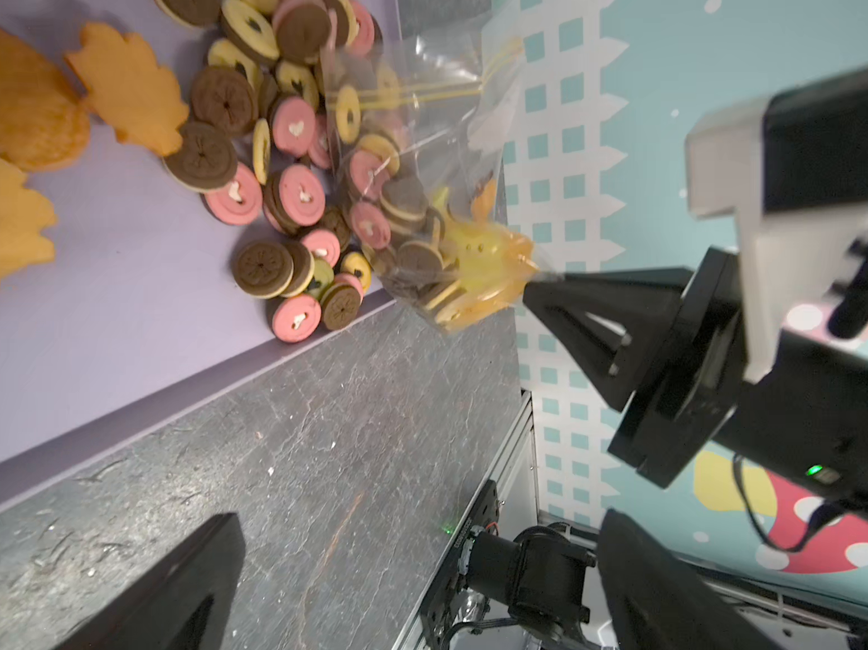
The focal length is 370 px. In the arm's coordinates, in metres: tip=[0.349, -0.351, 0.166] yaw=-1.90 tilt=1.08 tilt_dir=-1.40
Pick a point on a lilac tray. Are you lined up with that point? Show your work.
Lilac tray: at (22, 379)
Where the gripper would land, going straight down: (143, 437)
Offset right in the picture ≈ -0.039 m
Offset up in the picture ≈ 0.031 m
Picture right, in the arm's axes = (cos(yaw), sin(yaw)) = (cos(-1.90), sin(-1.90)) = (-0.323, -0.946)
Picture up, in the arm's axes = (-sin(yaw), cos(yaw)) = (0.946, -0.323)
Move = offset right × picture right + offset up × picture up = -0.039 × (-0.323, -0.946) + 0.031 × (0.946, -0.323) = (0.042, 0.027) m
Goal = tip + move = (0.349, -0.351) + (0.042, 0.027) = (0.391, -0.324) m
Distance to move = √(0.042² + 0.027²) = 0.050 m
Lined up (within 0.02 m)? 0.050 ≥ 0.02, so no
